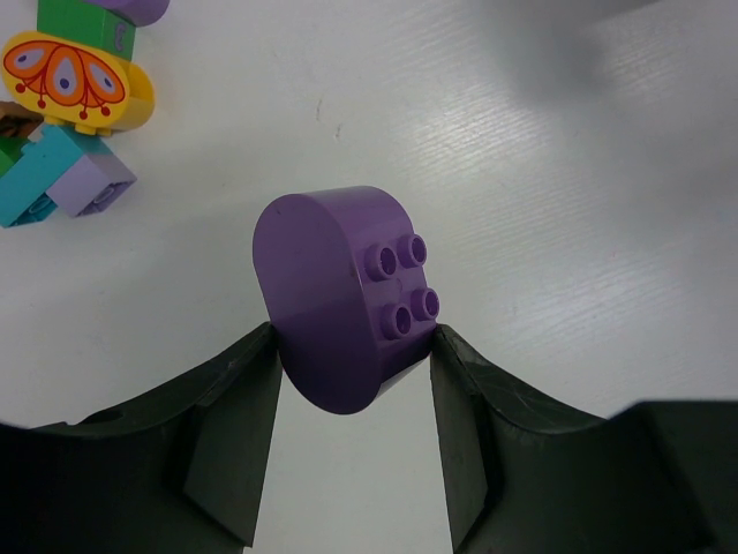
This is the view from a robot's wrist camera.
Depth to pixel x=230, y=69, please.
25.8 centimeters.
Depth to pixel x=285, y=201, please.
12.3 centimeters.
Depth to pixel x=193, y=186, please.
27.4 centimeters.
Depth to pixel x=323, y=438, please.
32.3 centimeters.
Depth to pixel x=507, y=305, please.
30.1 centimeters.
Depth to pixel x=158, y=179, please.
27.3 centimeters.
